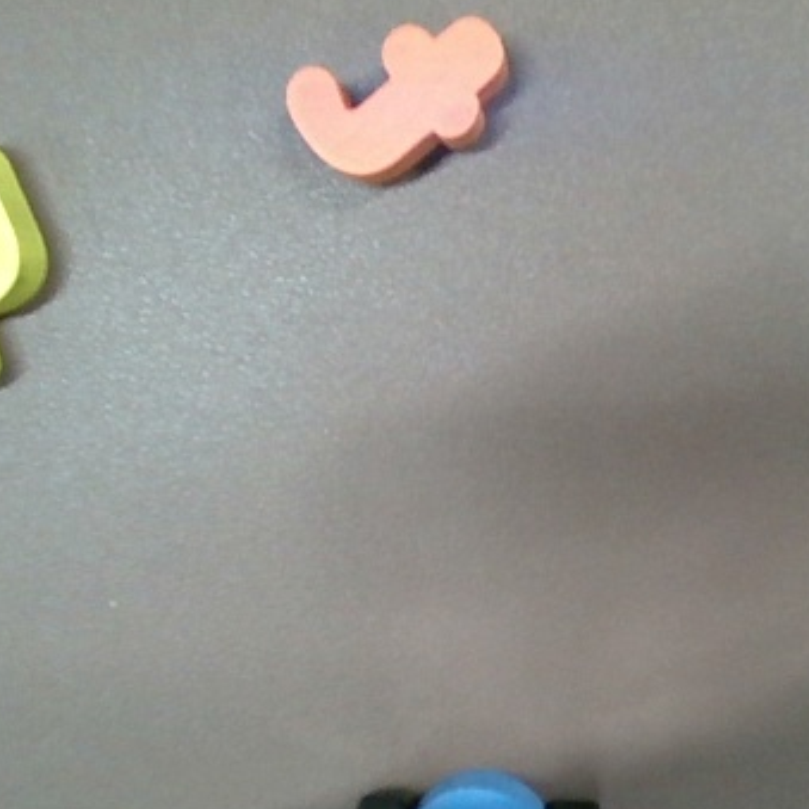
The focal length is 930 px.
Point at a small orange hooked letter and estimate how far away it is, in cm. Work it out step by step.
Pixel: (397, 99)
Edge pixels: (305, 142), (507, 56)
Apparent span = √((507 - 305)² + (142 - 56)²) = 220 px
Actual span ≈ 3.1 cm
Depth = focal length · actual span / apparent span = 930 · 3.1 / 220 = 13.1 cm
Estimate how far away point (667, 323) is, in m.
0.141
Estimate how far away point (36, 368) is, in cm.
14.7
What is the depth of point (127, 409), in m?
0.148
